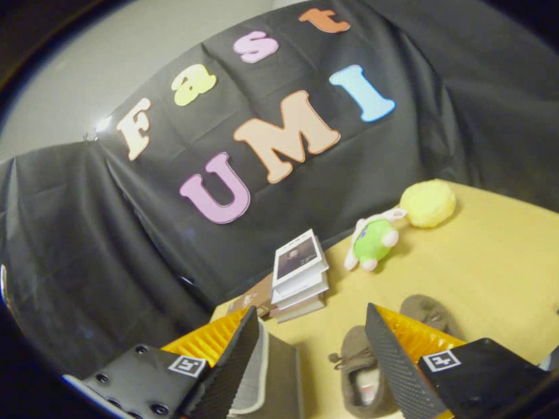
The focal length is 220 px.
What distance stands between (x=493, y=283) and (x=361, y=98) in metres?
0.83

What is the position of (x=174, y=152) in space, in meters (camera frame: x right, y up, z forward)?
(-0.533, 0.327, 0.987)

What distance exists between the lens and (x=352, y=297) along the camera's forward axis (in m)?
0.51

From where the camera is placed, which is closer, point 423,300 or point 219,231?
point 423,300

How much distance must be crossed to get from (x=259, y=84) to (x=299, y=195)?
0.59 meters

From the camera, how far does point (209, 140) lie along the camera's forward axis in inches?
37.14

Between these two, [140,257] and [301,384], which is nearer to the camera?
[301,384]

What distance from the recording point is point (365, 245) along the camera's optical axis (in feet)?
1.78

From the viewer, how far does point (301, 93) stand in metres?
0.79

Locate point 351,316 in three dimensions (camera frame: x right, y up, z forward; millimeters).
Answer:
(161, -288, 439)

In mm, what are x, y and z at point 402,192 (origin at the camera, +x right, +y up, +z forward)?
(503, 90, 816)

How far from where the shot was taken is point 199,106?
35.21 inches

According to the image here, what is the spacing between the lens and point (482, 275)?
10.98 inches

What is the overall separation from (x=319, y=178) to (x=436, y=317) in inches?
29.69

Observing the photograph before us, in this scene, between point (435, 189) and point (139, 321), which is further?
point (139, 321)

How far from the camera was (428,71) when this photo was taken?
0.55 meters

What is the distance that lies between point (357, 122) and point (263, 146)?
40.4 centimetres

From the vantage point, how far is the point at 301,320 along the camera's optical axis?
541 millimetres

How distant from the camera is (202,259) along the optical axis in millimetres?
1108

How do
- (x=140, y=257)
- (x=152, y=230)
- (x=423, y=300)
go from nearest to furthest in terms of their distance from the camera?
(x=423, y=300) < (x=140, y=257) < (x=152, y=230)

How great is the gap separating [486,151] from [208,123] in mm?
1198

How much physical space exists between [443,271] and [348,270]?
0.31 metres

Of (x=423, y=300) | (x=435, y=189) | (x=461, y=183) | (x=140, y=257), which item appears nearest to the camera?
(x=423, y=300)
